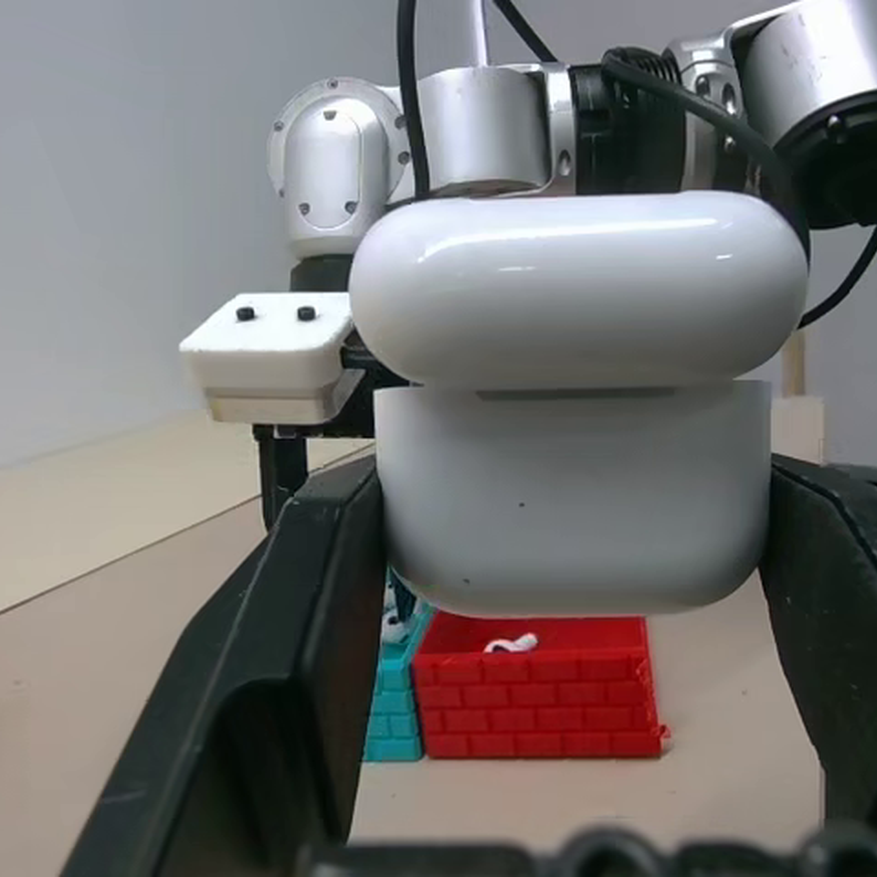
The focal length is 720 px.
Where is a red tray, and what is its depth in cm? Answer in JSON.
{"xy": [574, 698], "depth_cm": 20.1}
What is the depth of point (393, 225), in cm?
7.5
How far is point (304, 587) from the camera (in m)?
0.066
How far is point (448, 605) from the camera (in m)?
0.090
